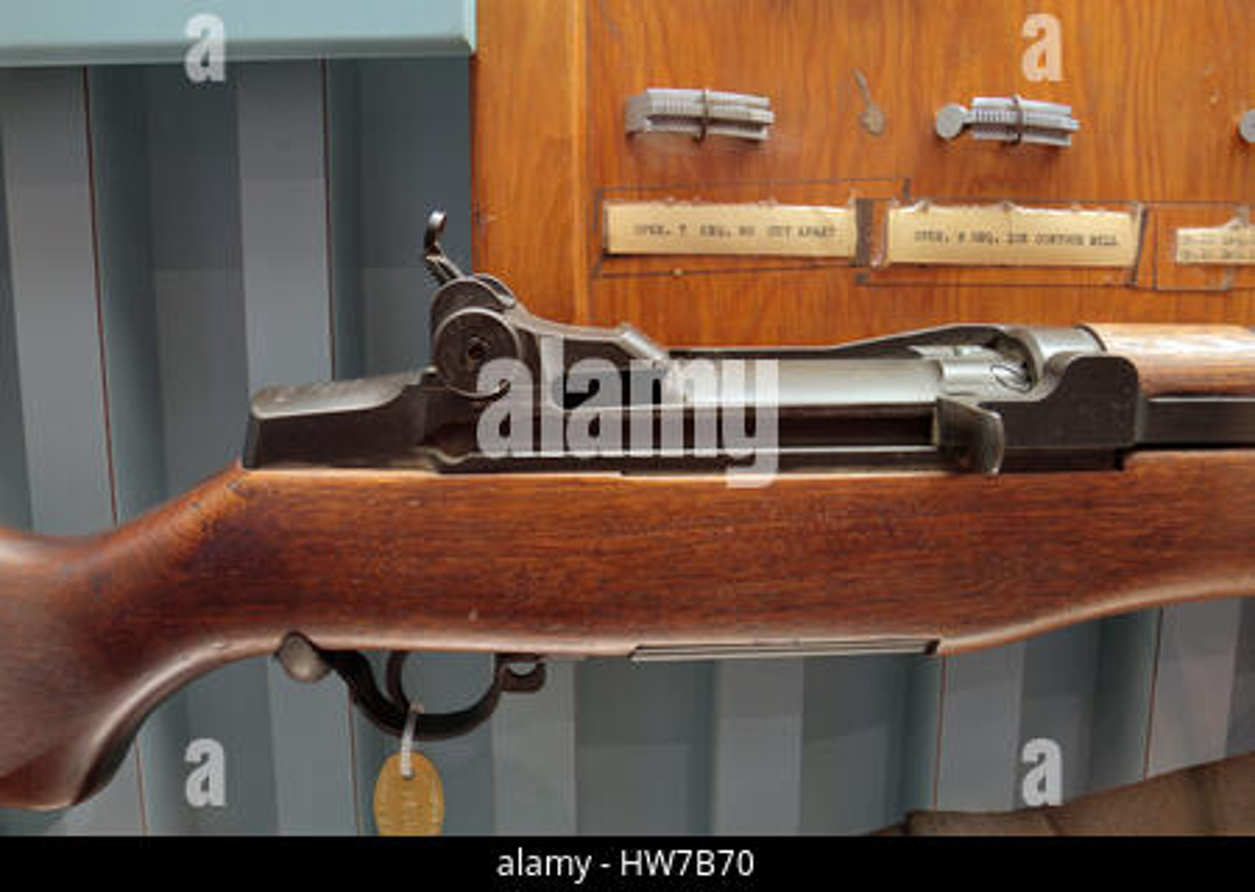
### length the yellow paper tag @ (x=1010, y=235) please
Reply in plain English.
That's around 0.079 m.

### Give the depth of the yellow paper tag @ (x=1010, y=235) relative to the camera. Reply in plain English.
About 0.302 m.

